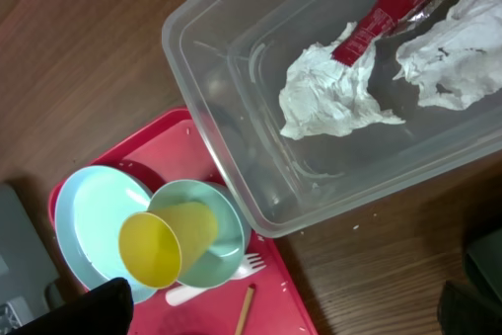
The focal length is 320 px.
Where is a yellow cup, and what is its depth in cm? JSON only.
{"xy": [153, 241], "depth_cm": 33.7}
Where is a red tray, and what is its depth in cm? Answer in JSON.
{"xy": [162, 154], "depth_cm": 37.9}
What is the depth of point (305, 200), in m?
0.332
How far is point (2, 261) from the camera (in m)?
0.426
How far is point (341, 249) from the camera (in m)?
0.336
